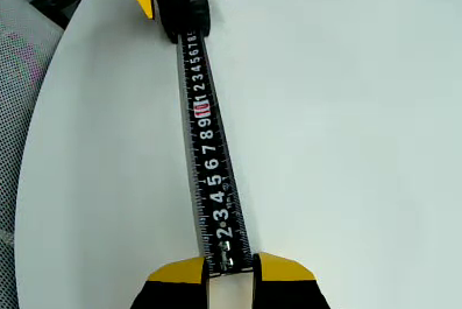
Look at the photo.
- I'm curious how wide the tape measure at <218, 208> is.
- 2.4 centimetres
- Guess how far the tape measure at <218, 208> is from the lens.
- 12.4 centimetres
